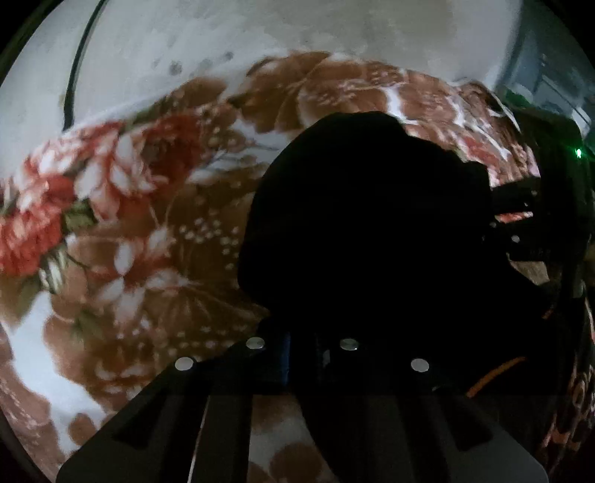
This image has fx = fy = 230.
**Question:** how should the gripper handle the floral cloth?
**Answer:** Pinch a loose fold or edge gently and lift slowly so it doesn't snag or tear.

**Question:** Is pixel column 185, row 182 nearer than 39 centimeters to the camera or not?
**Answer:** Yes

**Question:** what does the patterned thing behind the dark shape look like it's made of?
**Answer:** It looks like soft printed fabric.

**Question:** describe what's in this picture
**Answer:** A dim view of a very dark, rounded shape in front of floral fabric in brown, red and white, with dark gripper parts at the bottom and a small green light at the right.

